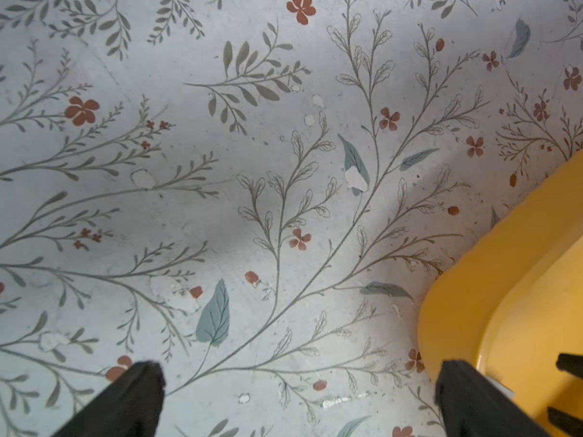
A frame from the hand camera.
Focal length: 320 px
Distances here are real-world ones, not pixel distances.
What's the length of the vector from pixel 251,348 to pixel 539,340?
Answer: I get 19.5cm.
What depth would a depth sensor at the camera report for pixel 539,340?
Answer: About 21.5cm.
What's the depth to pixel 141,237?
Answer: It's roughly 17.9cm from the lens.
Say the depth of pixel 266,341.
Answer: About 19.2cm from the camera.
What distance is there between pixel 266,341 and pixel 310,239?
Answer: Roughly 6.0cm in a straight line.
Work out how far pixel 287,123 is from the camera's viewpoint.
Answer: That's 18.8cm.
